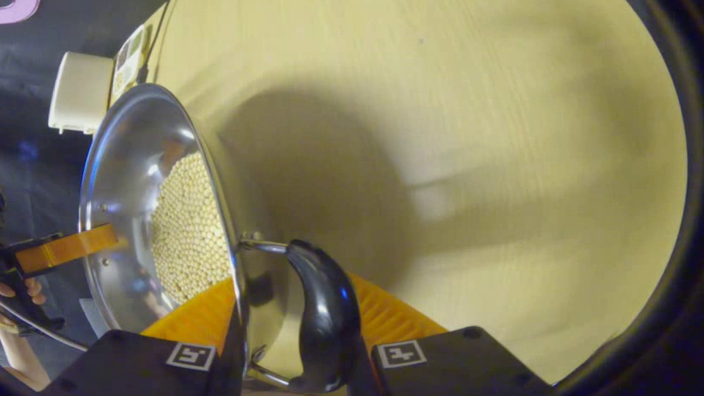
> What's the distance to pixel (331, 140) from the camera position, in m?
Depth: 0.226 m.
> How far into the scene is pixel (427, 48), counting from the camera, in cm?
Depth: 18.3 cm.
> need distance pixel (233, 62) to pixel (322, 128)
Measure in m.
roughly 0.161 m
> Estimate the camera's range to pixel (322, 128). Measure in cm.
The camera is 22.7 cm from pixel (322, 128).
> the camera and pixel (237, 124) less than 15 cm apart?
no
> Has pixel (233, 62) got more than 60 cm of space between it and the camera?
no
